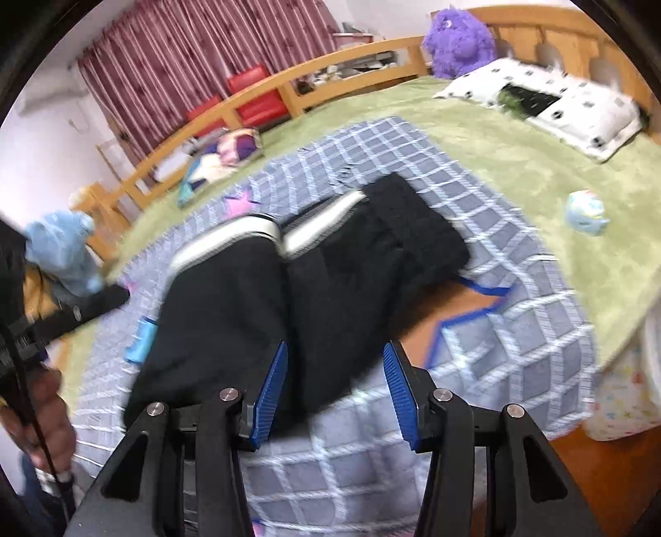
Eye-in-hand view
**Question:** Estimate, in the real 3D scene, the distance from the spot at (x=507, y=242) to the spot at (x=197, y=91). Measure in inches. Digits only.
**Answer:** 103.2

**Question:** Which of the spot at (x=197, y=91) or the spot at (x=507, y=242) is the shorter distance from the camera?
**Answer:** spot at (x=507, y=242)

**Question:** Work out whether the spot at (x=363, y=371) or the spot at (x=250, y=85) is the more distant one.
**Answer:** spot at (x=250, y=85)

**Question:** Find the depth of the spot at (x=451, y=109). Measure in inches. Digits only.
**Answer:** 21.9

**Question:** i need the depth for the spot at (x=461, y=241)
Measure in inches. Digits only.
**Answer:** 7.8

